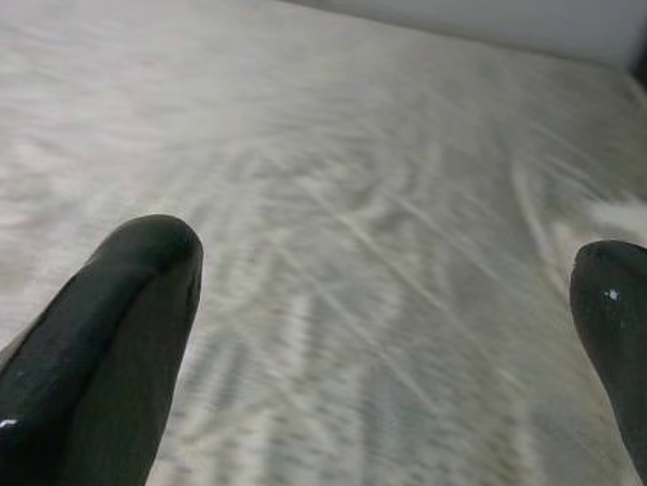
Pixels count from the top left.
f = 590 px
**I'm checking: the spot at pixel (253, 214) further than 29 centimetres from the camera? Return a boolean.**
True

**Looking at this photo, what's the depth of the spot at pixel (560, 223)? (in centimetres) Just the number.**
69

**distance camera the spot at pixel (276, 262)
(in centimetres) Just the number.**
62

